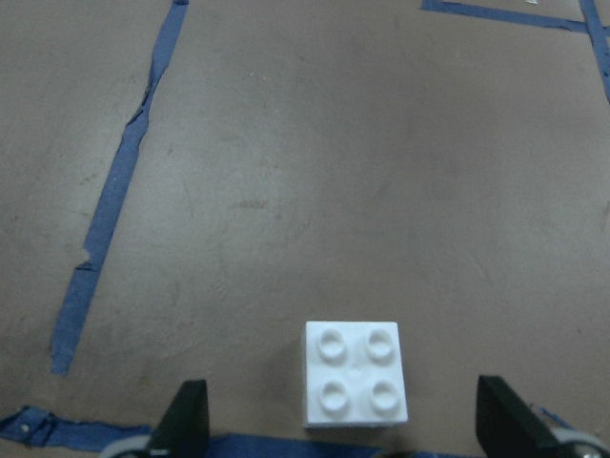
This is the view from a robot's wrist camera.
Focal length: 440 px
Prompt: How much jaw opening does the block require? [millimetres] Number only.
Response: 32

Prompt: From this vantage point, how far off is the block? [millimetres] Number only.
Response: 141

